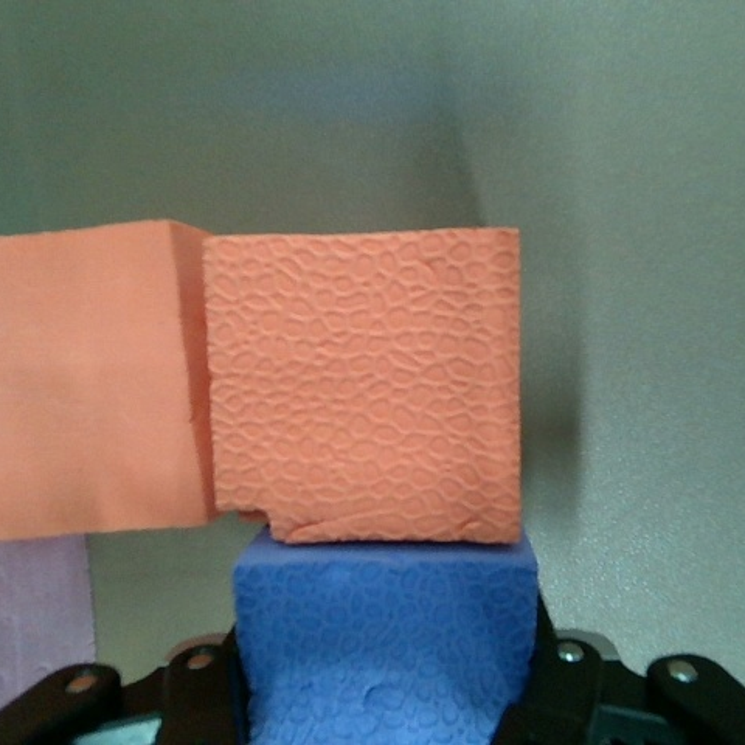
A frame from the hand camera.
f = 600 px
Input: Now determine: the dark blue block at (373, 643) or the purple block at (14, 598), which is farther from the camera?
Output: Depth comparison of the dark blue block at (373, 643) and the purple block at (14, 598): the farther is the purple block.
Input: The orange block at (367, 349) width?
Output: The real-world width of the orange block at (367, 349) is close to 6 cm.
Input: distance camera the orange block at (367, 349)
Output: The orange block at (367, 349) lies at roughly 11 cm from the camera.
